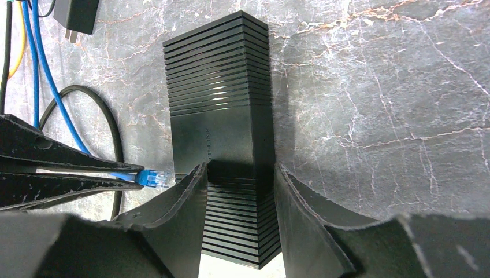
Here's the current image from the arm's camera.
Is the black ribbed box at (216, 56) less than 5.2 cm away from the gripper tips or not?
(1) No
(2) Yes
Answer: (1) No
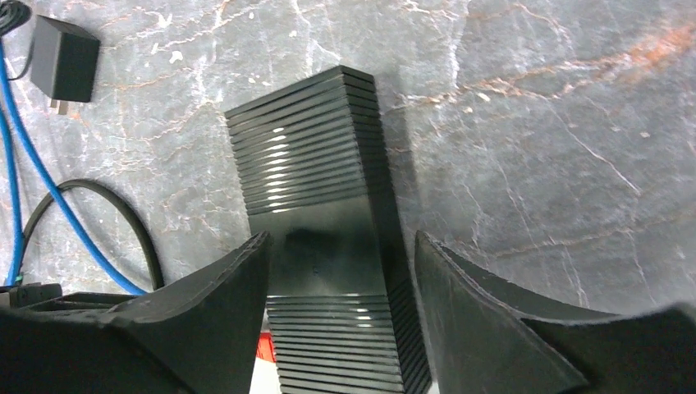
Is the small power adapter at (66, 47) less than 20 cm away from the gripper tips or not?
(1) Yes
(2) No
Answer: (2) No
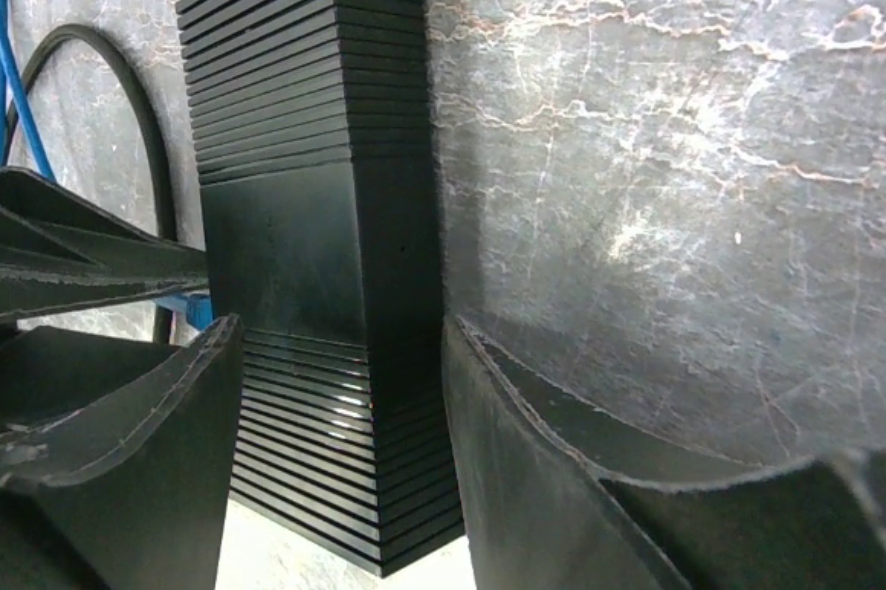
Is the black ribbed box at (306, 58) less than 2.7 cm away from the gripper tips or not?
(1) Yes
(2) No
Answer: (2) No
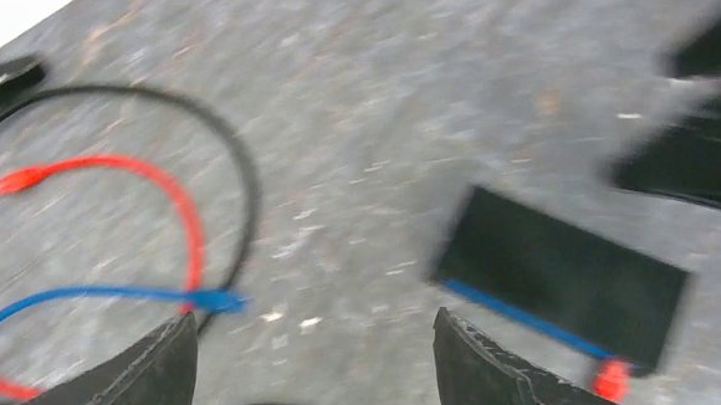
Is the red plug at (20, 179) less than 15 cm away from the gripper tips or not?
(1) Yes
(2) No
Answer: (2) No
